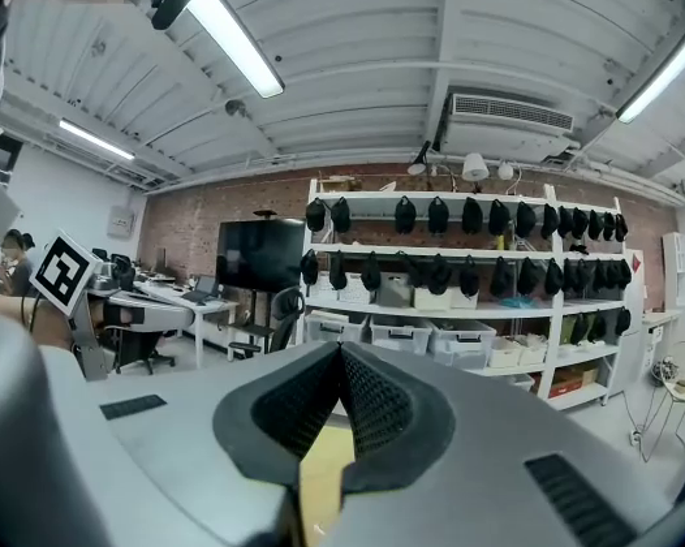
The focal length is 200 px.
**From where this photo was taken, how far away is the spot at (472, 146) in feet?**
5.0

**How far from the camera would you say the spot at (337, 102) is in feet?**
5.0

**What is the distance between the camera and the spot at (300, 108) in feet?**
5.3

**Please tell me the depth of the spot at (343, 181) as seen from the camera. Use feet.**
4.9

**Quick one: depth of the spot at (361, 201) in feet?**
4.9

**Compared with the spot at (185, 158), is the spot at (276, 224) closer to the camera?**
yes

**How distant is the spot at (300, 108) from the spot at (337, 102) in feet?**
1.4

